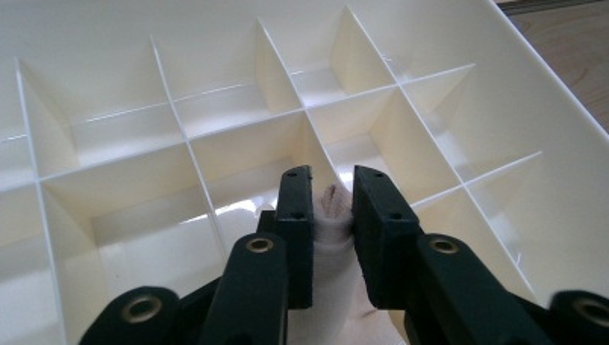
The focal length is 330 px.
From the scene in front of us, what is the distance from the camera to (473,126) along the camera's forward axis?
21.1 cm

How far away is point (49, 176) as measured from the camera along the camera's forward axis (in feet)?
0.404

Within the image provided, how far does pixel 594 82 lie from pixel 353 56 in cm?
23.8

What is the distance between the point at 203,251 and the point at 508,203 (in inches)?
7.18

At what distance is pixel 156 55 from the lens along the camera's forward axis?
160 mm

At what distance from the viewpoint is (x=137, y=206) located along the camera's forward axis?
0.558 feet

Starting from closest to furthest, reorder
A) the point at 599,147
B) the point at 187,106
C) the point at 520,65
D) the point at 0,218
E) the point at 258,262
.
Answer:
the point at 258,262 < the point at 0,218 < the point at 599,147 < the point at 520,65 < the point at 187,106

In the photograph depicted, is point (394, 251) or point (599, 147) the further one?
point (599, 147)

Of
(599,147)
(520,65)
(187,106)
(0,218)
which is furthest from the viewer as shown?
(187,106)

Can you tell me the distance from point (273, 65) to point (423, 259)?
144mm

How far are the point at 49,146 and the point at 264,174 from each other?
103 millimetres

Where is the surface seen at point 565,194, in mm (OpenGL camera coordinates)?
(136, -11, -172)

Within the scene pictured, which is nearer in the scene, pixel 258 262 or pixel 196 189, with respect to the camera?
pixel 258 262

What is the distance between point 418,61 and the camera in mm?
232

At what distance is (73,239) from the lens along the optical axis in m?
0.135

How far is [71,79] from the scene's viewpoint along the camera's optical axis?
0.163 metres

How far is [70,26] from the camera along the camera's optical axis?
14.3 cm

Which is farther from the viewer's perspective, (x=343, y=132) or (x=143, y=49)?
(x=343, y=132)

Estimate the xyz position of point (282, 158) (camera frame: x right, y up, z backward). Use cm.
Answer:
(-1.3, 0.9, -19.6)

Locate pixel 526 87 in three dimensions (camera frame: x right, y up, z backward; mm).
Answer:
(118, 45, -175)

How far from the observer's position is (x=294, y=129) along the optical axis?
17.2 centimetres

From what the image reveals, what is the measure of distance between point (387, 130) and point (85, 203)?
0.538ft

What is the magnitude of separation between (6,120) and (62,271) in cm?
10.3
